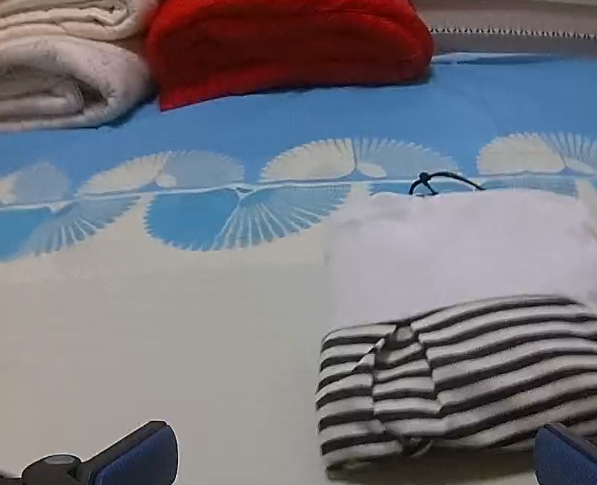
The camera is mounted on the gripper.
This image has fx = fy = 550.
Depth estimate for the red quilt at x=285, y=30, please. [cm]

Maybe 103.4 centimetres.

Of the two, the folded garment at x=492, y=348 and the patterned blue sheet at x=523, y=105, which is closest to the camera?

The folded garment is closest.

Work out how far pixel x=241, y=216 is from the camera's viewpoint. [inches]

The camera is 27.3 inches from pixel x=241, y=216.

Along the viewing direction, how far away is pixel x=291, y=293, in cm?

Looks like 54.5 centimetres.

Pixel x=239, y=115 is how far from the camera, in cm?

Its depth is about 101.4 centimetres.

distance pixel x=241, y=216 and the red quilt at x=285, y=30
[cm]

Close to 51.5 centimetres.

